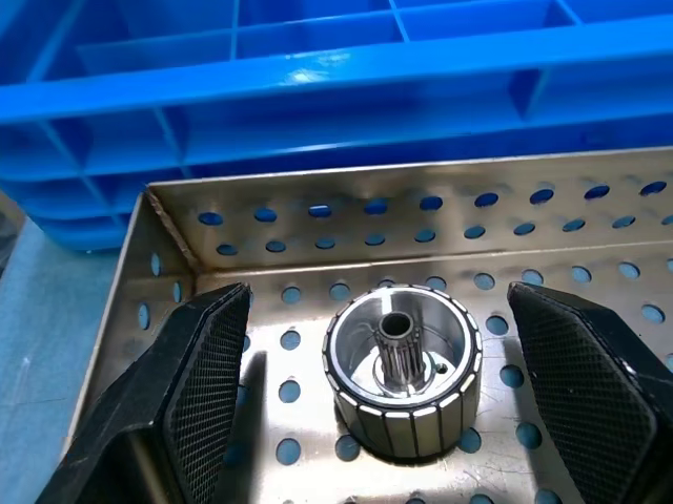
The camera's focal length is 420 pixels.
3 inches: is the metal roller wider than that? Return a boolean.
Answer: False
